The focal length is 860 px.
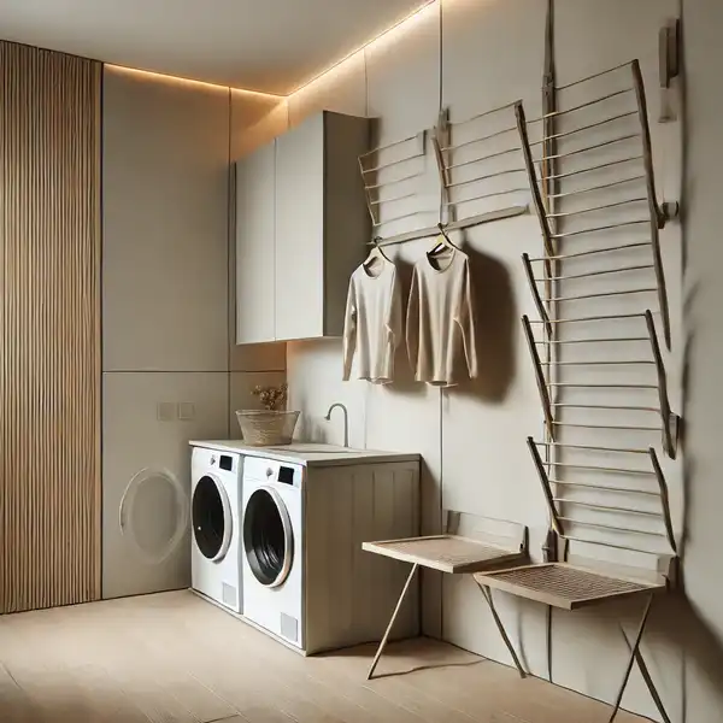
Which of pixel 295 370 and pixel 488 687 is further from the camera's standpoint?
pixel 295 370

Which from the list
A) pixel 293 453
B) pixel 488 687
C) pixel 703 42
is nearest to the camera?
pixel 703 42

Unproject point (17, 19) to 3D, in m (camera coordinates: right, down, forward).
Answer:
(-1.58, -1.57, 3.95)

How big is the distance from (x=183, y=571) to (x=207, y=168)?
2.26 metres

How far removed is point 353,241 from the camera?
416 cm

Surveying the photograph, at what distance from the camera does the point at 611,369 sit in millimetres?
2975

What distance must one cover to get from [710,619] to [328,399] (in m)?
2.39

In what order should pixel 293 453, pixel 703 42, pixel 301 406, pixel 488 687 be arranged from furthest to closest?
pixel 301 406 > pixel 293 453 > pixel 488 687 > pixel 703 42

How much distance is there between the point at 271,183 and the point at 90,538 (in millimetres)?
2076

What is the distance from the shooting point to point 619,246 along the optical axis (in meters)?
2.91

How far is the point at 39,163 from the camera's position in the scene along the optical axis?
4.35 metres

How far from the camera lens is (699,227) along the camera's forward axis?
8.80ft

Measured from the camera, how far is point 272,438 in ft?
14.2

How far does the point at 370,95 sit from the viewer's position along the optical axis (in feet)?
14.0

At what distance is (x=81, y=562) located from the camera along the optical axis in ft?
14.5

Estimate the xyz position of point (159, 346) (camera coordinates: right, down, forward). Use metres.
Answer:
(-1.10, -0.08, 4.69)

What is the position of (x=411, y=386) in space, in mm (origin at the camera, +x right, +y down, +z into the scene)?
(229, 113, 3941)

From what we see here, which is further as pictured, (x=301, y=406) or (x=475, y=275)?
(x=301, y=406)

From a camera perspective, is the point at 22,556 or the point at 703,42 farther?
the point at 22,556

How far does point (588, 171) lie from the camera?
3059 mm

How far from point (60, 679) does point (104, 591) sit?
1.22m

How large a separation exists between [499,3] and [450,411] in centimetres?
168

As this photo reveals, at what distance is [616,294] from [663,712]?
1360 millimetres
